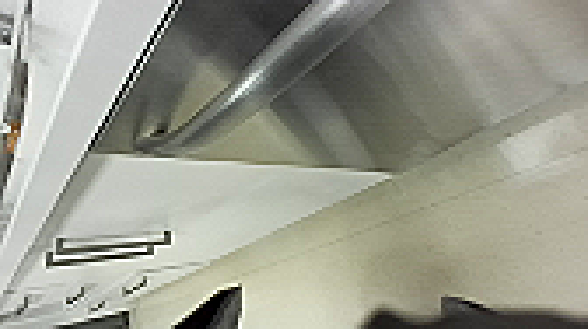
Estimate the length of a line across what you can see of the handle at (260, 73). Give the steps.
Physical size ≈ 2.4 cm
Edges: (252, 63), (276, 93)
Apparent size = √((276 − 252)² + (93 − 63)²) = 38 px
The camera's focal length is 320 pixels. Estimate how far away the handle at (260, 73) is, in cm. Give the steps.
Depth = focal length × physical size / apparent size = 320 × 2.4 / 38 = 20.2 cm
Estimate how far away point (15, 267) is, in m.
0.657
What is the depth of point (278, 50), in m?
0.193
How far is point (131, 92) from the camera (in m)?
0.262
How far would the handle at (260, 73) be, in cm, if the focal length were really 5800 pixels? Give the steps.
Depth = focal length × physical size / apparent size = 5800 × 2.4 / 38 = 366.3 cm
